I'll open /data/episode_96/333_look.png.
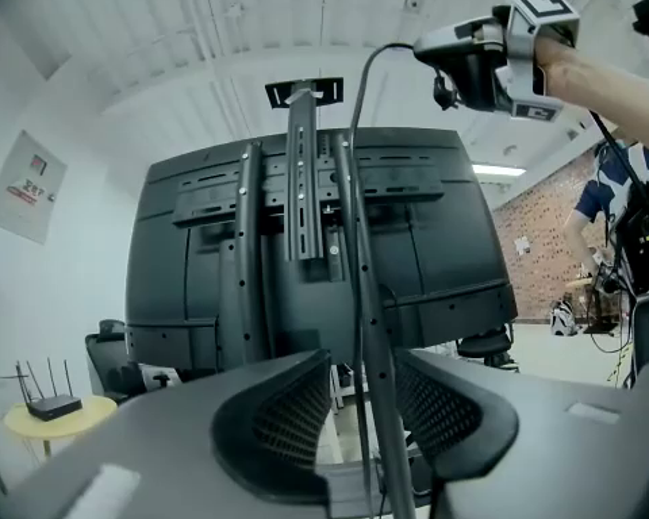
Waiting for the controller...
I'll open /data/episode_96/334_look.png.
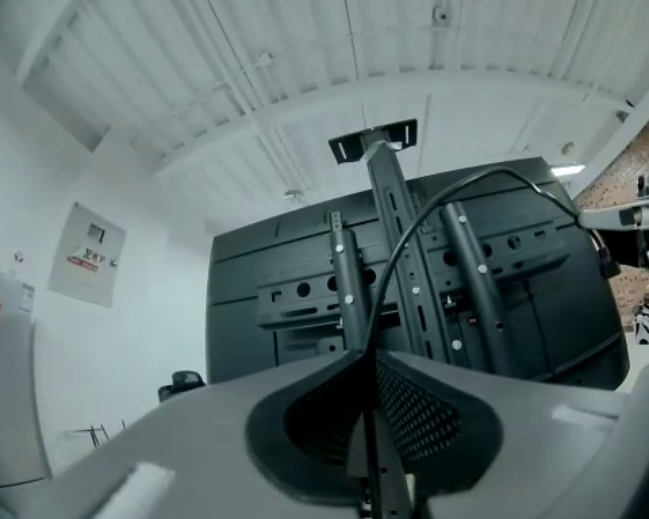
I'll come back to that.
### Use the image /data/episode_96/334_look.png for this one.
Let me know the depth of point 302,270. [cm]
Looks like 42.5cm.

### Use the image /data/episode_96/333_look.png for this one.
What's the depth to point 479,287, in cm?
The depth is 41.5cm.

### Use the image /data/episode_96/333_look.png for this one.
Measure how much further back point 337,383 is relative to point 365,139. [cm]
Point 337,383 is farther by 142.1cm.

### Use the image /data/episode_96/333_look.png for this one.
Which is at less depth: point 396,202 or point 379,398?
Should be point 379,398.

